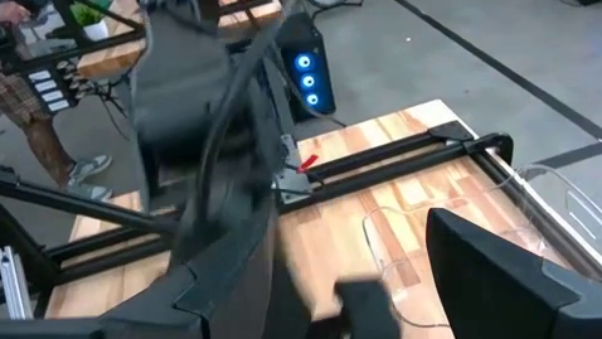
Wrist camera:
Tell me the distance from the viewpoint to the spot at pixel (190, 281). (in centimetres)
about 6.9 centimetres
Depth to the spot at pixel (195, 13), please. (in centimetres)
about 26.4 centimetres
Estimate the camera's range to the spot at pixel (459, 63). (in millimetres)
about 2632 millimetres
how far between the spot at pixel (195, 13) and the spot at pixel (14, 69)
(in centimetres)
about 165.3 centimetres
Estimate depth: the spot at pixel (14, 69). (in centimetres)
about 155.2 centimetres
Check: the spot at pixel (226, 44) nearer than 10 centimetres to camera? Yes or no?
no
